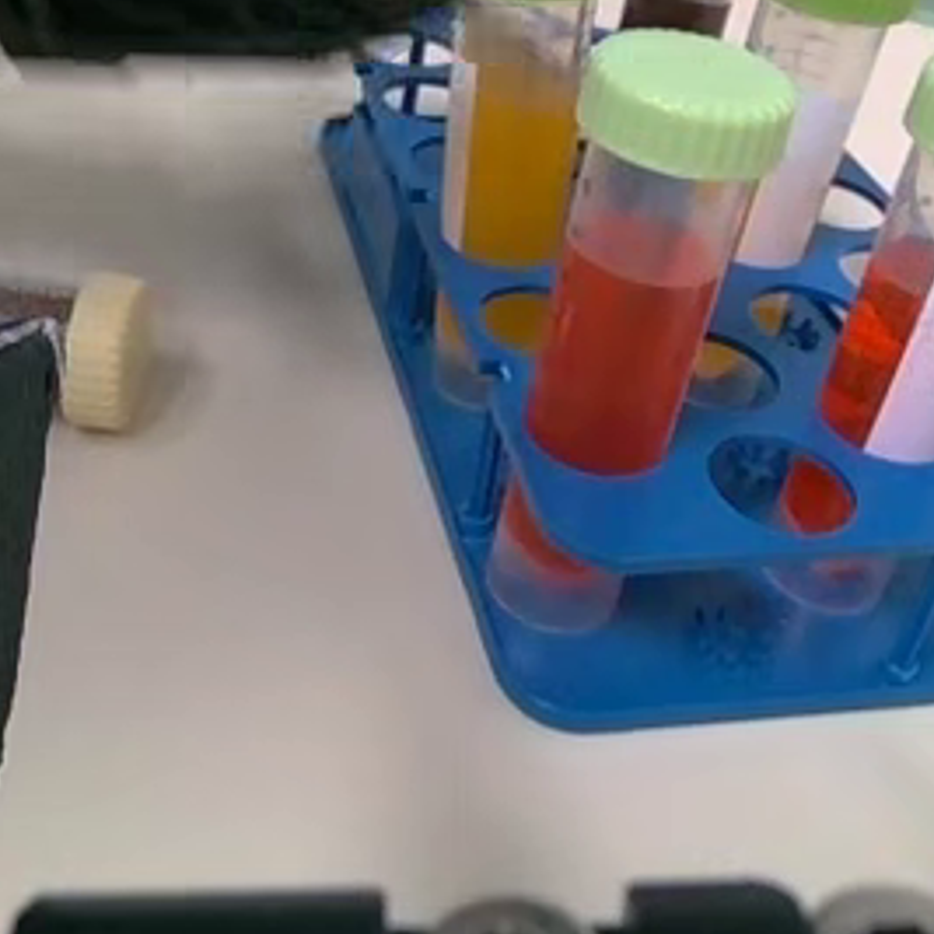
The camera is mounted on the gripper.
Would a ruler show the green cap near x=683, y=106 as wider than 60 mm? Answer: Nope
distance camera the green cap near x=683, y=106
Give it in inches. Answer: About 8.0 in.
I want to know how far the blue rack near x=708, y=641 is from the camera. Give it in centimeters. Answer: The camera is 26.4 cm from the blue rack near x=708, y=641.
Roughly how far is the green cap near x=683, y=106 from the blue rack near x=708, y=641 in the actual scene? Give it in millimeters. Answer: Somewhere around 111 mm.
